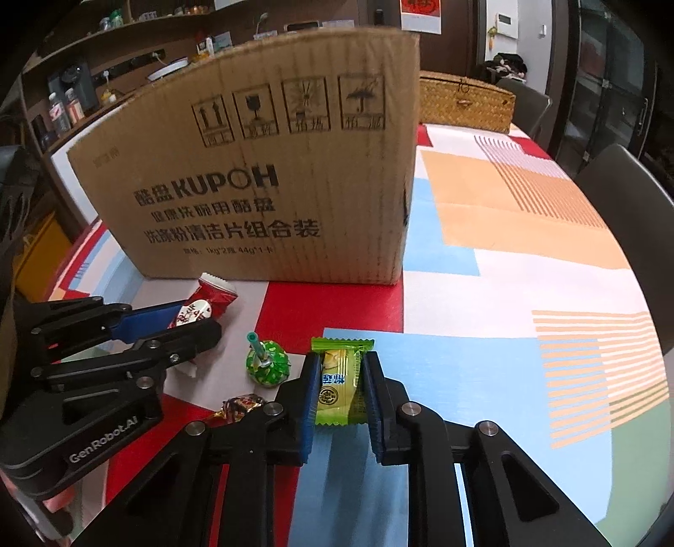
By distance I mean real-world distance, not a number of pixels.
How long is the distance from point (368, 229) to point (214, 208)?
86mm

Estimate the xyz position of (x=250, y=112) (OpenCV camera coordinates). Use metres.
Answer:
(-0.036, -0.072, 0.082)

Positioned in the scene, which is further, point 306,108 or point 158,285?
point 158,285

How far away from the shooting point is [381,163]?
0.099 metres

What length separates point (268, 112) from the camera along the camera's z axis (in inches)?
3.23

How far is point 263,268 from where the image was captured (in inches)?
6.67

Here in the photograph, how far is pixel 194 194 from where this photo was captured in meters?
0.119

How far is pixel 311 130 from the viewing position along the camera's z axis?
89 millimetres

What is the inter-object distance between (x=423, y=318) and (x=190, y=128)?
6.62 inches

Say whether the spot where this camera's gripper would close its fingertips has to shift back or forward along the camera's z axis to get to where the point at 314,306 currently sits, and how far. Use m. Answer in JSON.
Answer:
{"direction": "forward", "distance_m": 0.042}

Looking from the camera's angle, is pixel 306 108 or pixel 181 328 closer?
pixel 306 108

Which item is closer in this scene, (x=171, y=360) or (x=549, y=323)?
(x=171, y=360)

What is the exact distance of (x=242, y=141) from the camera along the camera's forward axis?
0.094m

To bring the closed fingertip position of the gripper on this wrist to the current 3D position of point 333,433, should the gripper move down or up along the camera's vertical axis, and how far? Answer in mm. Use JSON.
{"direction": "down", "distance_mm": 40}

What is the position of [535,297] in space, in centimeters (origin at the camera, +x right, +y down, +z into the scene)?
(14.9, 0.6, 15.9)

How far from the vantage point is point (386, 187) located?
4.27 inches

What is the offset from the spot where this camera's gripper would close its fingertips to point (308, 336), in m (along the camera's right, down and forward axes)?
(-0.021, -0.008, 0.030)

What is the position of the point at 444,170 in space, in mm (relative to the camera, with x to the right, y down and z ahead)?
(123, -142, 268)

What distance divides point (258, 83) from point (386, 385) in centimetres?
12.7

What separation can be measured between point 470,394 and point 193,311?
16.5 cm

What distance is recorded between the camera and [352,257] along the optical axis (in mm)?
152

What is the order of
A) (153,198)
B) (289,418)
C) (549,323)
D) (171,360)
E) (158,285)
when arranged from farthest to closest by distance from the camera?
(158,285) → (549,323) → (153,198) → (171,360) → (289,418)

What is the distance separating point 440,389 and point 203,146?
0.175m

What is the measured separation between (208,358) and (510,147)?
50.6 cm

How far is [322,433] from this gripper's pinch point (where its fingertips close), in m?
0.042

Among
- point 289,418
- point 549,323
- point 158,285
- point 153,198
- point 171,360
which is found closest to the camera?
point 289,418

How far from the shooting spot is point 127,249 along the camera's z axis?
163 mm
